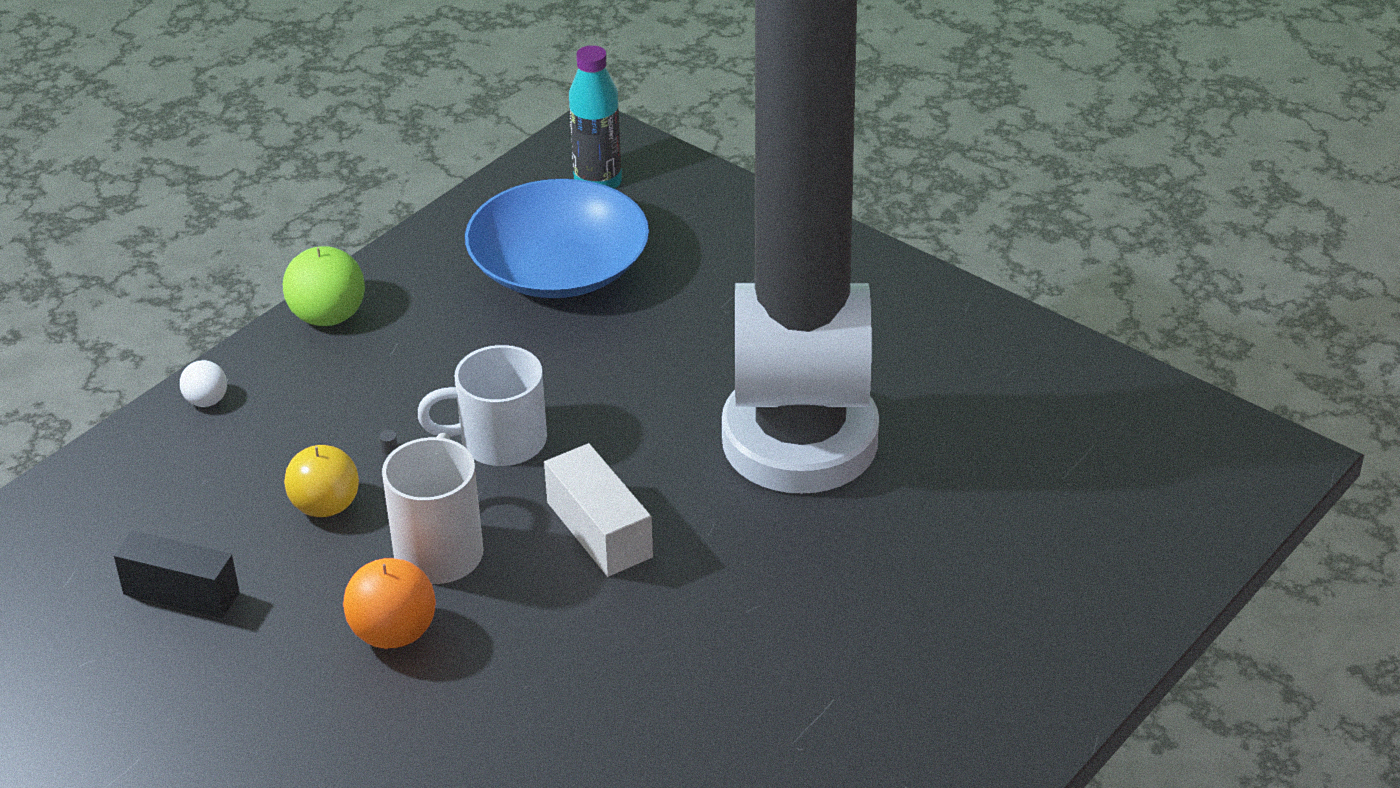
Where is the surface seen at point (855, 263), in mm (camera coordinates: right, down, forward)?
(155, -130, 2323)

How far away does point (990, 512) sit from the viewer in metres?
2.05

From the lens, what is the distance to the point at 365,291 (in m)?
2.30

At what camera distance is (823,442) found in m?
2.07

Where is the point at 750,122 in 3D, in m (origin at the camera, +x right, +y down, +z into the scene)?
(0.081, -0.434, 3.730)

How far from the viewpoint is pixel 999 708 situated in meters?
1.88

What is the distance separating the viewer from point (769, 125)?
191.5cm

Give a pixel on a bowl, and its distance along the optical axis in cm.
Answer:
(556, 237), 235.5 cm

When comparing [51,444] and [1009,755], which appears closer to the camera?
[1009,755]

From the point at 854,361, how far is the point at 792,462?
4.59 inches

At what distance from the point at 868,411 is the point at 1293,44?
2052 mm

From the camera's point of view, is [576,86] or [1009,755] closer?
[1009,755]

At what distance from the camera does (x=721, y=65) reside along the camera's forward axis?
3.86 m

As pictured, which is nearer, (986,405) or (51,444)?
(986,405)

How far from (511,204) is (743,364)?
0.45 meters

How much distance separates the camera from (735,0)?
4009mm

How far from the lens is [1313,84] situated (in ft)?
12.43

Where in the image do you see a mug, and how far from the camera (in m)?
(439, 520), 1.947 m

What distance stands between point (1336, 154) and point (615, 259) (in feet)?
5.65
